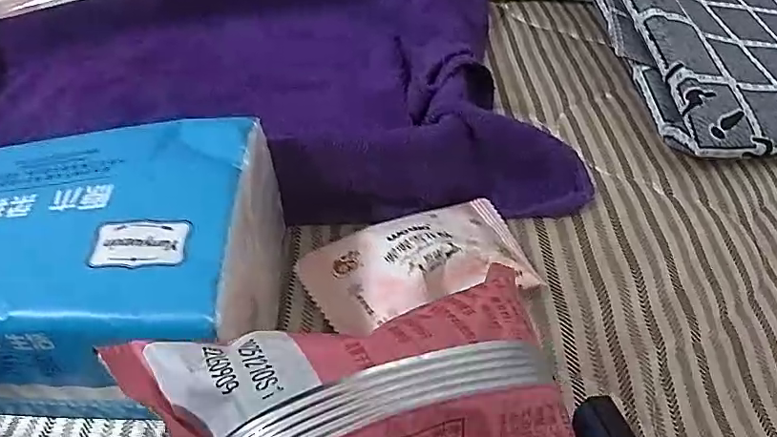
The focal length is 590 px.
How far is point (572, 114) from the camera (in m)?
0.280
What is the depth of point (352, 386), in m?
0.088
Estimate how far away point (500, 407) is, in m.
0.089
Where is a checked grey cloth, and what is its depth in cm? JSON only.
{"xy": [750, 1], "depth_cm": 31.5}
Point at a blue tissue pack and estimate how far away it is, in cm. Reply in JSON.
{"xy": [62, 258], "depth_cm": 13.8}
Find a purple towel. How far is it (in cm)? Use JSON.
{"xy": [242, 69], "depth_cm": 30.8}
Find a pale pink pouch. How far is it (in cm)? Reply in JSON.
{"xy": [415, 258], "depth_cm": 18.9}
